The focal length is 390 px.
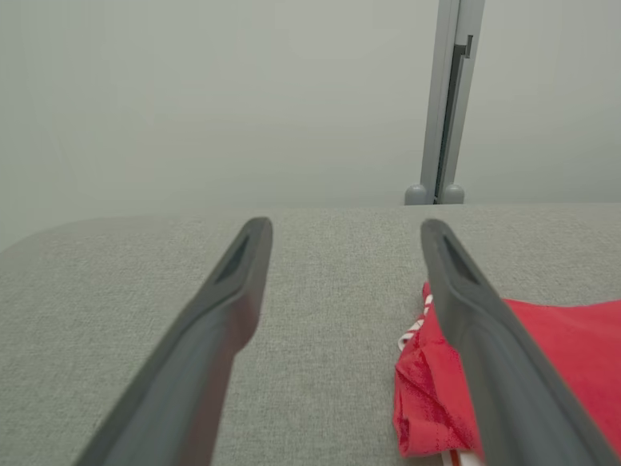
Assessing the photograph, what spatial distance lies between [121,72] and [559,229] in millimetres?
685

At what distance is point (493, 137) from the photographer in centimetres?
64.5

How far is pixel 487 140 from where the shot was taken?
649 mm

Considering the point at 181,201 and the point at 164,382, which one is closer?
the point at 164,382

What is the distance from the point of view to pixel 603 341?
0.205 meters

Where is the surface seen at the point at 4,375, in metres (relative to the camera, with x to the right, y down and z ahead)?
(-0.195, 0.091, 0.273)

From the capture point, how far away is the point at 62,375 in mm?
268

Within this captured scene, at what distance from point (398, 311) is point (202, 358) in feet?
0.759

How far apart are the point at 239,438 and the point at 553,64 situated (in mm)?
665

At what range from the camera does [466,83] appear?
59.8 cm

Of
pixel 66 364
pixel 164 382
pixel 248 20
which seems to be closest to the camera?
pixel 164 382

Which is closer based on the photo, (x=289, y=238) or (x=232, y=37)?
(x=289, y=238)

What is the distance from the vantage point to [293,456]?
0.208 metres

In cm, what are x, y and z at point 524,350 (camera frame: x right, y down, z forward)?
(3.7, 2.0, 6.5)

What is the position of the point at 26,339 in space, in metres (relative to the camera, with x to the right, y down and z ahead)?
(-0.199, 0.074, 0.299)

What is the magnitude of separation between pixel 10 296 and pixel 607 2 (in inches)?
31.89

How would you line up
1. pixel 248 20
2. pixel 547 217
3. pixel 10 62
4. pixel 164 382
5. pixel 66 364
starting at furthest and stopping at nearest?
1. pixel 10 62
2. pixel 248 20
3. pixel 547 217
4. pixel 66 364
5. pixel 164 382

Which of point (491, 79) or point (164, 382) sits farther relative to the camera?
point (491, 79)

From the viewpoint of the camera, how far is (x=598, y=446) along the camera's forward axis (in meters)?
0.051

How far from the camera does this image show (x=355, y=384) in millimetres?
237

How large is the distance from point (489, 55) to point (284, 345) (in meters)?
0.555

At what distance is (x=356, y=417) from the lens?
0.220 metres

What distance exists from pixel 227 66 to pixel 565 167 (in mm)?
622
